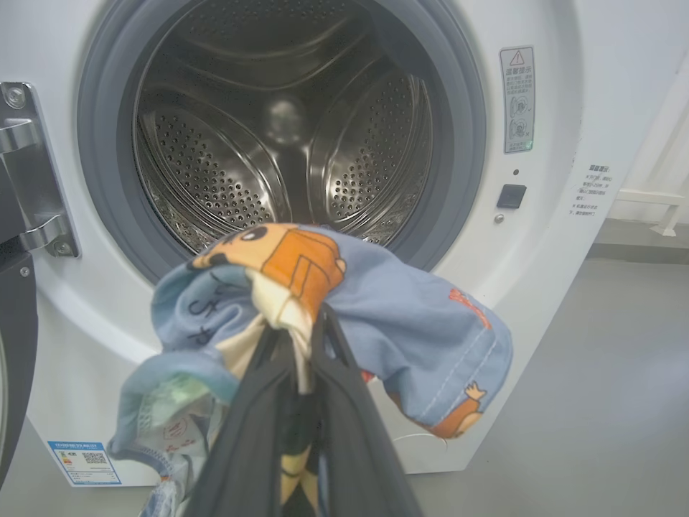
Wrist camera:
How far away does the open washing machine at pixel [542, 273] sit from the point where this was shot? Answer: Around 14.8 in.
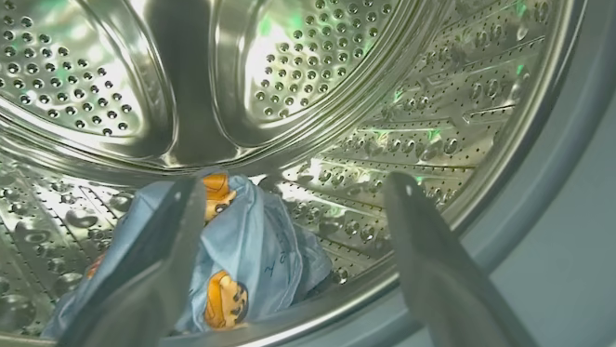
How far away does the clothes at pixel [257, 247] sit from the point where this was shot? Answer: Around 11.7 in.
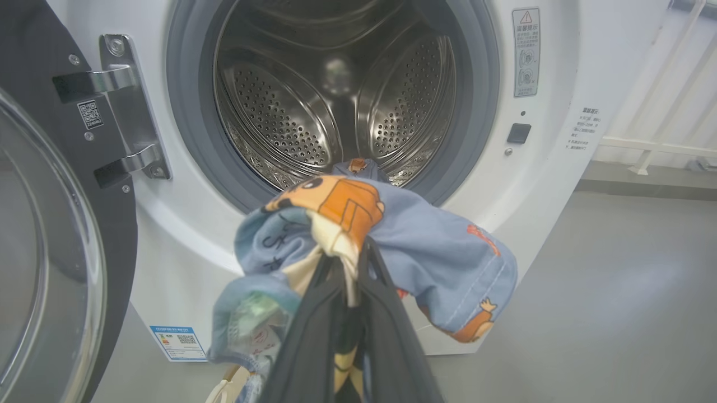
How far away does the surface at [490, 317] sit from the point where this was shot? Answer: Around 4.6 in.
